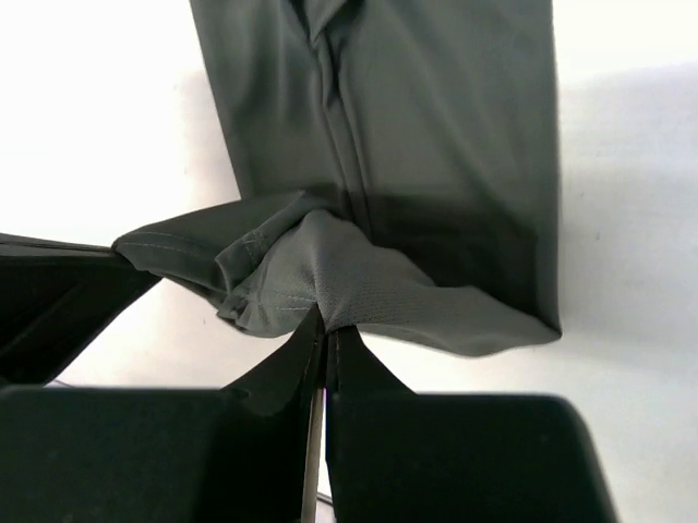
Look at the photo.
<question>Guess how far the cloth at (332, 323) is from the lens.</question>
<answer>12.3 cm</answer>
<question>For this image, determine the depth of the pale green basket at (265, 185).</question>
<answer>I can't see the pale green basket here.</answer>
